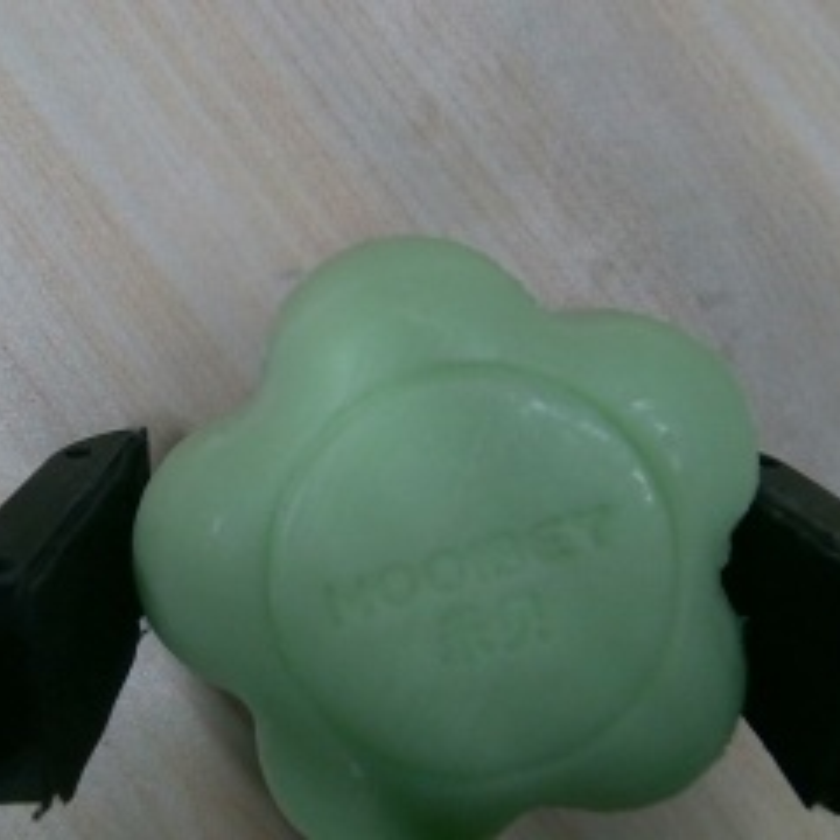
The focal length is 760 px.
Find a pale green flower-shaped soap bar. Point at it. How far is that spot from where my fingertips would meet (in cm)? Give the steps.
Where the fingertips would meet: pixel (391, 463), depth ≈ 11.2 cm
Pale green flower-shaped soap bar: pixel (432, 537), depth ≈ 6.0 cm
Forward = object depth − fingertip depth = 6.0 − 11.2 = -5.2 cm
Right of the fingertips ≈ -0.1 cm
Down from the fingertips ≈ 0.3 cm
Distance = √(forward² + right² + down²) = √((-5.2)² + (-0.1)² + 0.3²) = 5.2 cm
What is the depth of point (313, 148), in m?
0.104
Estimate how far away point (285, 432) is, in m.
0.064
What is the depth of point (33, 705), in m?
0.064
